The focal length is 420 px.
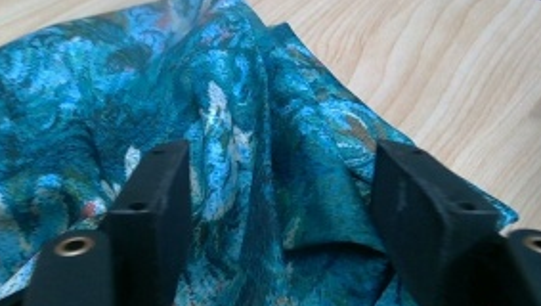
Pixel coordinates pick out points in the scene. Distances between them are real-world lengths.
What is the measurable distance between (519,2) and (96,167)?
0.308 metres

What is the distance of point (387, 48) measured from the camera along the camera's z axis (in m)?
0.257

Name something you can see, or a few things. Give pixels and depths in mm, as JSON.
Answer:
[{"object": "cloth", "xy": [123, 111], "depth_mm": 153}]

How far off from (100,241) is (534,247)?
0.226 feet

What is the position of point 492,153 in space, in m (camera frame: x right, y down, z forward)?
(0.111, 0.000, 0.217)

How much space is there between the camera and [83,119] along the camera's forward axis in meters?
0.145

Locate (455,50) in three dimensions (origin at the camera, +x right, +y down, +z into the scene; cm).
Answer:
(11.4, -6.3, 26.3)

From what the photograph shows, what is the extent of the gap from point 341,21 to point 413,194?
21.0cm

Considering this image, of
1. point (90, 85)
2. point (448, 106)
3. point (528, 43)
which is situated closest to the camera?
point (90, 85)

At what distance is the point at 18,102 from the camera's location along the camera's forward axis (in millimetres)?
142

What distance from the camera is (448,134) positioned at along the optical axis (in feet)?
0.725

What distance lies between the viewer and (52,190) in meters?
0.116

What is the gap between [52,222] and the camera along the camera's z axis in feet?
0.368

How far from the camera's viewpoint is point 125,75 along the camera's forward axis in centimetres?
16.6

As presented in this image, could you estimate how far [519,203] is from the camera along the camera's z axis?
0.201m

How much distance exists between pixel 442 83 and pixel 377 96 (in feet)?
0.138

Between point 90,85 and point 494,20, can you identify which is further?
point 494,20
